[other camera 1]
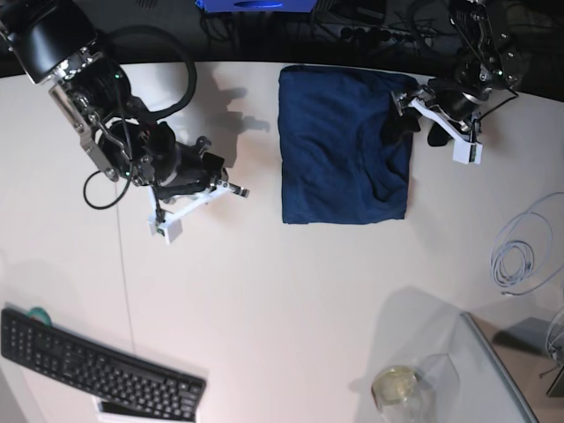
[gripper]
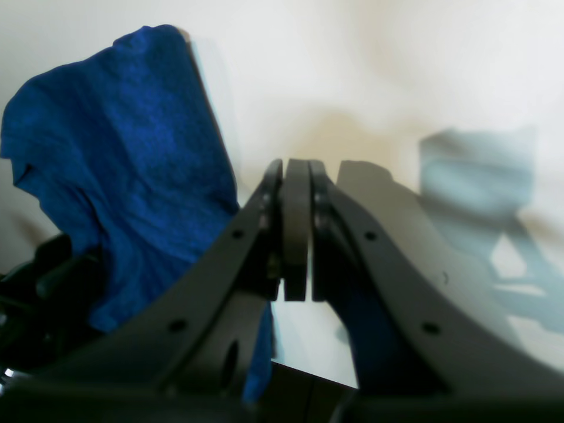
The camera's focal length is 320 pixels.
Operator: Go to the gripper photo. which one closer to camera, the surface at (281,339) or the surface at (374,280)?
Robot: surface at (374,280)
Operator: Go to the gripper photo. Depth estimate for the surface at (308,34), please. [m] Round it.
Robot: 0.15
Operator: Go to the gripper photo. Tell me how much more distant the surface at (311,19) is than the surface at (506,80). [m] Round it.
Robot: 0.03
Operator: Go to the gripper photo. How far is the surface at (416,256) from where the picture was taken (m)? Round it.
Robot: 0.16
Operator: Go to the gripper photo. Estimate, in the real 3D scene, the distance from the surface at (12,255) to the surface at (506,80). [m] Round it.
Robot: 0.63
